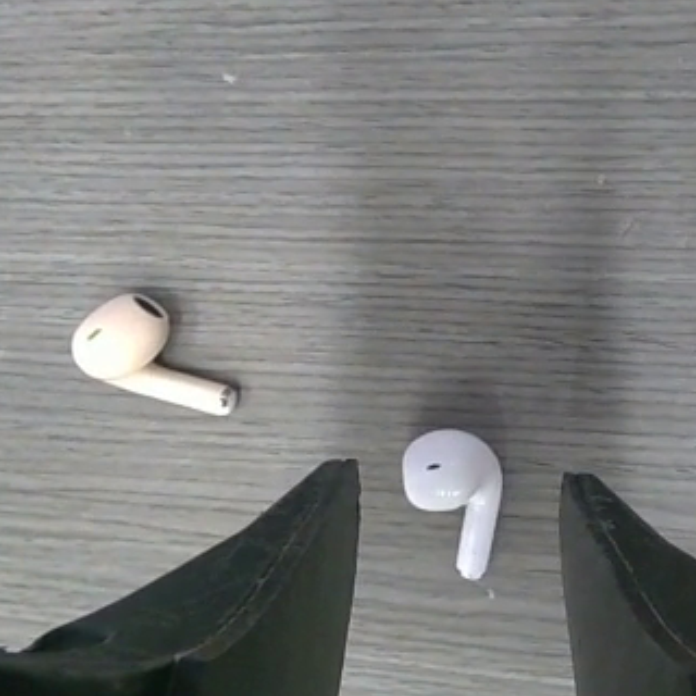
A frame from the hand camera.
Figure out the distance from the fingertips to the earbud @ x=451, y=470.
It's 8 millimetres.
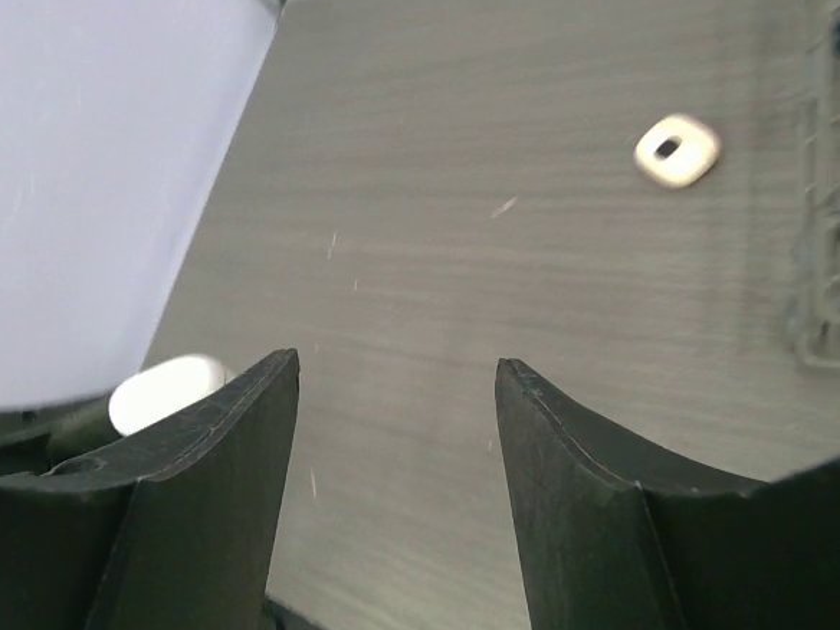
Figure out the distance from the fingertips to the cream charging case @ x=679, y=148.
It's 347 millimetres.
